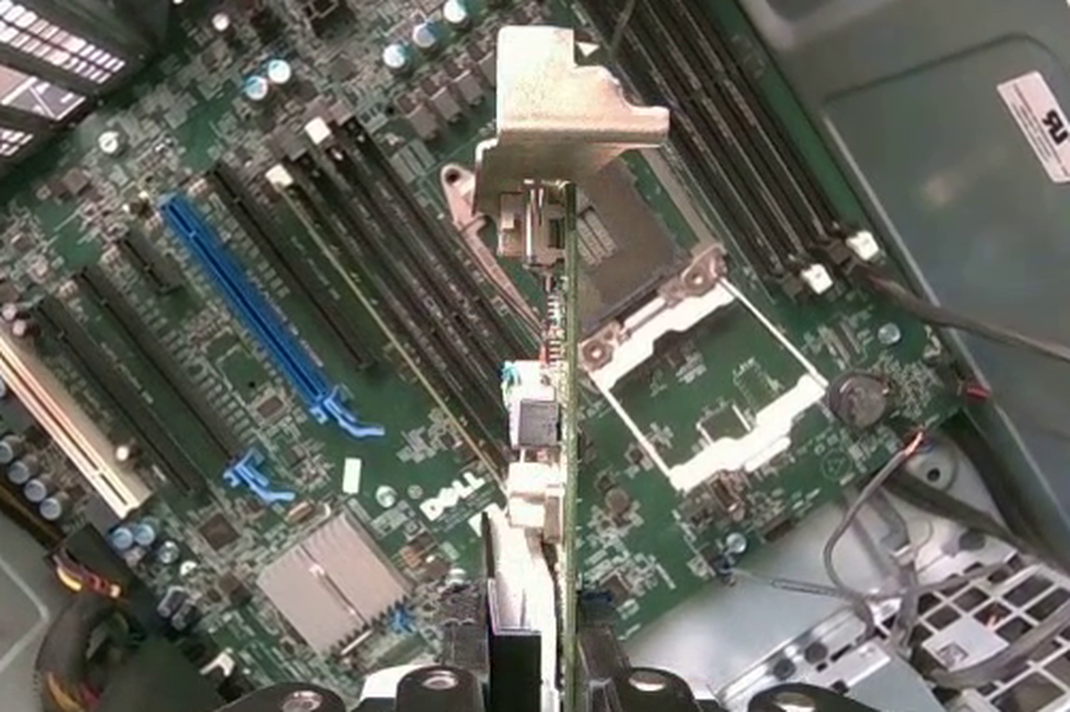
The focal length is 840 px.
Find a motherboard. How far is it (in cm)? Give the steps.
Location: (235, 322)
Edge pixels: (66, 530), (778, 77)
Size in pixels = √((778 - 66)² + (530 - 77)²) = 844 px
Actual size ≈ 31.8 cm
Depth = focal length · actual size / size in pixels = 840 · 31.8 / 844 = 31.6 cm
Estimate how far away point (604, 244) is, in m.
0.31
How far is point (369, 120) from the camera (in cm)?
30.2
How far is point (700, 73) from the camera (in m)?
0.30
